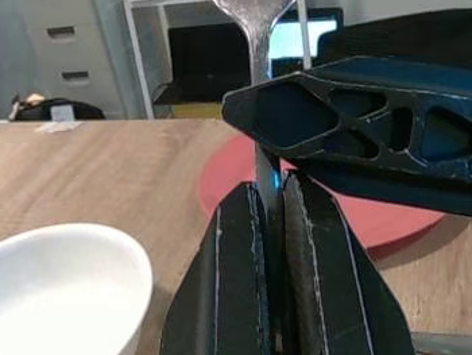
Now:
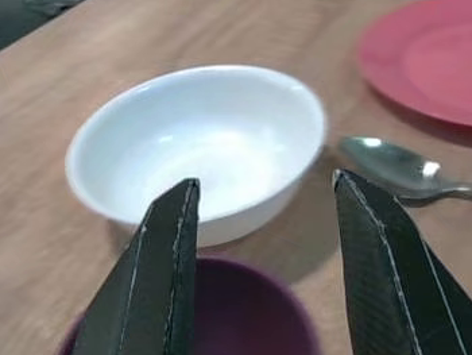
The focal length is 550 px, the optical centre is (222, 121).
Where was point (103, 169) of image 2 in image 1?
out of view
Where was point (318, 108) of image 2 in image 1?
[148, 263]
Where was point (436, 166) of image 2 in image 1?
hidden
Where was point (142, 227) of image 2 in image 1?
on the gripper
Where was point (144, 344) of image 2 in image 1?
on the gripper
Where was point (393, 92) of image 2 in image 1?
hidden
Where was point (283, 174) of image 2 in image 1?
[118, 341]
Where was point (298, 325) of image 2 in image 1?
out of view
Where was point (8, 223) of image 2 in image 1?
out of view
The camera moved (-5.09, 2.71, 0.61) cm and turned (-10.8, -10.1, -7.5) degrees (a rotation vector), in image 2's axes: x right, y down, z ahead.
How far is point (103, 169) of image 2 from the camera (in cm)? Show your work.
In image 1: out of view, so can't triangulate
Depth by eye: about 33.9 cm
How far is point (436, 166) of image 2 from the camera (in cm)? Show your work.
In image 1: hidden, so can't triangulate
Depth by eye: about 32.1 cm
